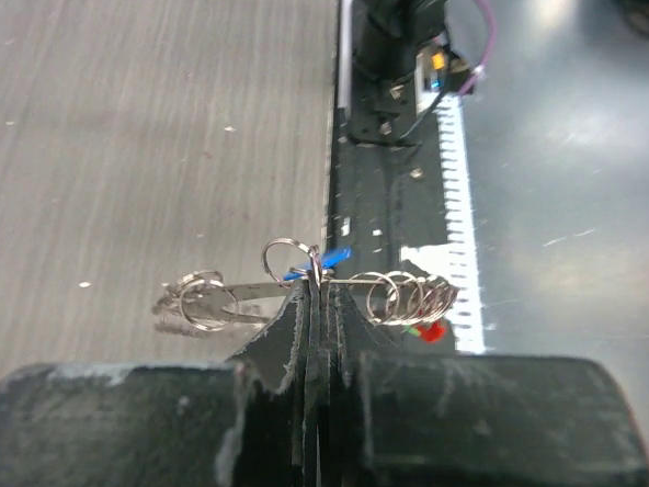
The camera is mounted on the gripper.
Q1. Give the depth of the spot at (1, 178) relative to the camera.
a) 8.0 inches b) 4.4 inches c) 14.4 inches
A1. c

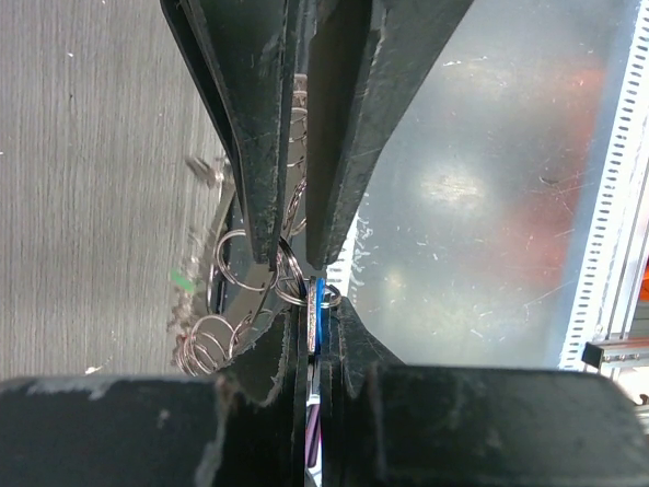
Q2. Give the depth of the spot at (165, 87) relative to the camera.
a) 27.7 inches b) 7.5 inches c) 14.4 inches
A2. c

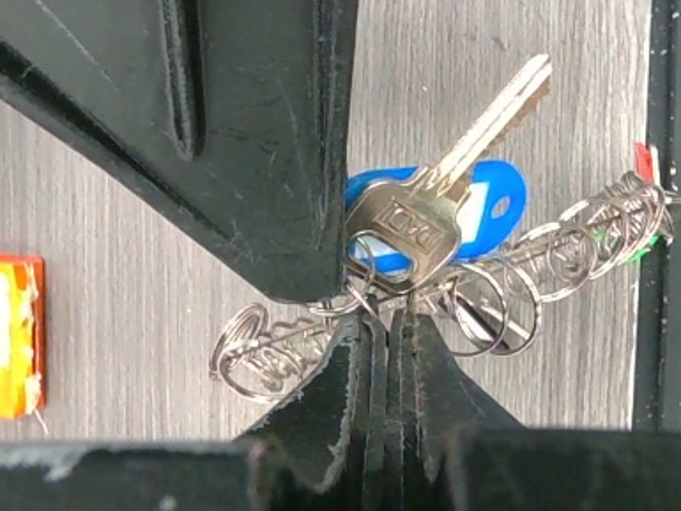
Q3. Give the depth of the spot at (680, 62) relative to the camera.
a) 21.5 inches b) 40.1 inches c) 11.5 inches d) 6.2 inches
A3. c

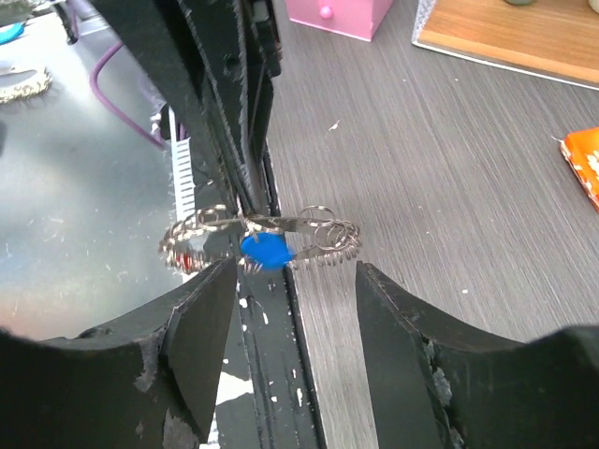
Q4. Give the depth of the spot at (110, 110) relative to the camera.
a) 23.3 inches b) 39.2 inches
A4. a

